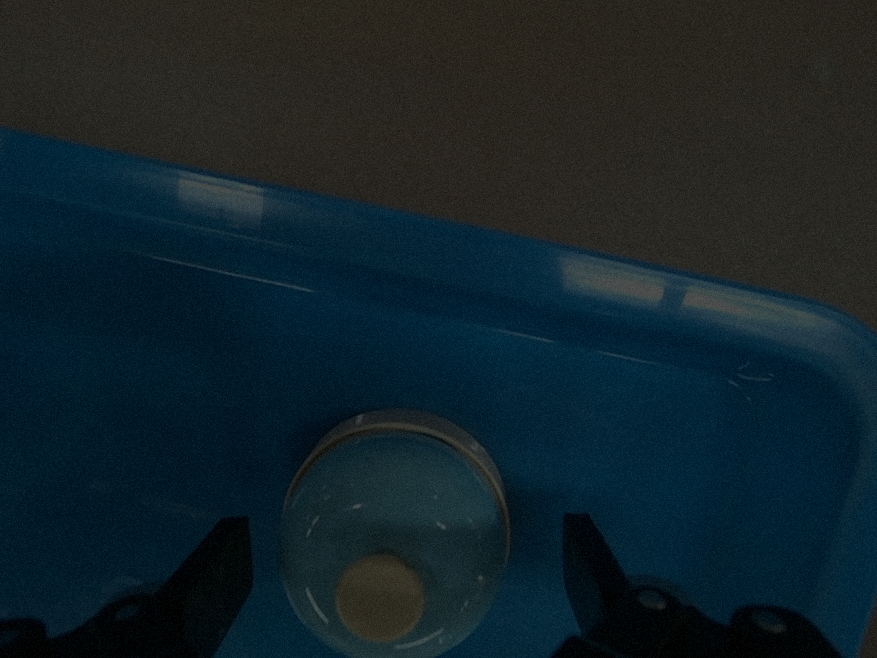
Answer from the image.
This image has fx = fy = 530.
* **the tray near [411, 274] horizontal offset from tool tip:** 0.4 centimeters right
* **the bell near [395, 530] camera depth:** 12.3 centimeters
